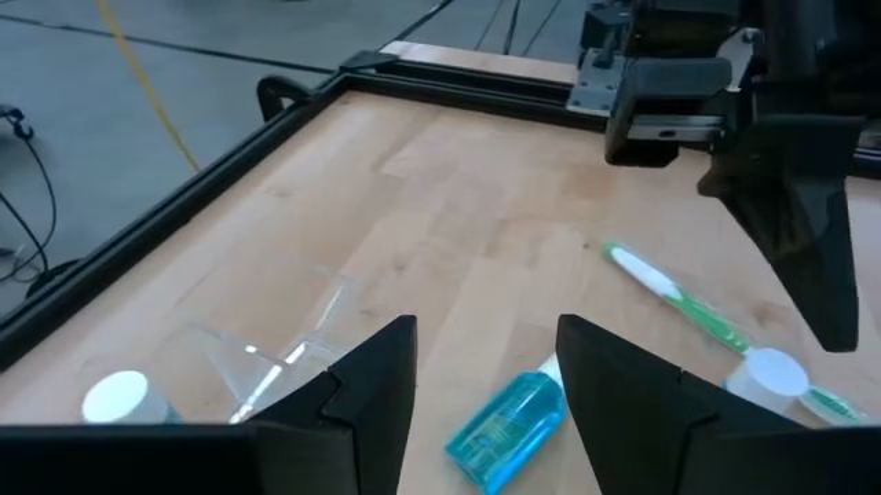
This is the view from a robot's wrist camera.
Q1. How far ahead of the fingertips, along the approach axis, is the teal bottle at (x=500, y=439)? A rough figure will do.
A1. About 88 millimeters

Q2. Fingertips to the green toothbrush at (x=821, y=400): how far? A rough figure will do.
A2. About 265 millimeters

Q3. Is my end effector aligned on the teal bottle at (x=500, y=439) inside 50 millimeters? Return a boolean.
A3. False

Q4. Horizontal alignment with the white cap at (x=768, y=378) requires moving which way, left or right?
A4. Right

